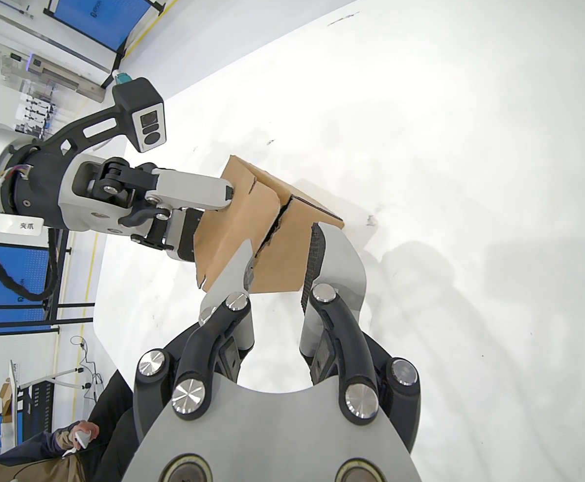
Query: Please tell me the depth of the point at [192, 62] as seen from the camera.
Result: Roughly 168.6 cm.
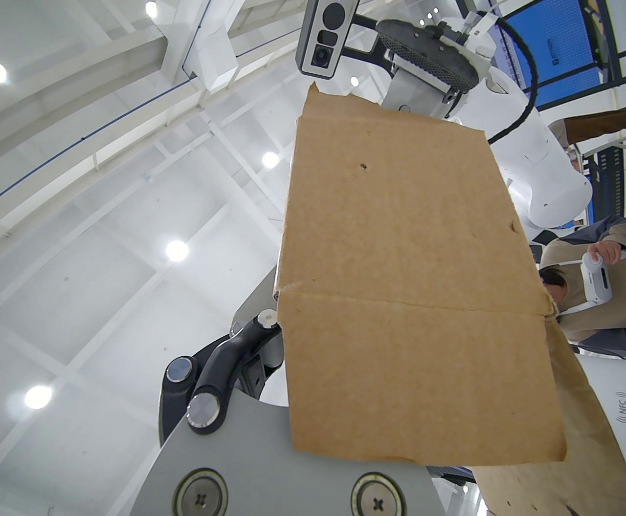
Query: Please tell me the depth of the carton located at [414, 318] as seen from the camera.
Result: Roughly 7.6 cm.
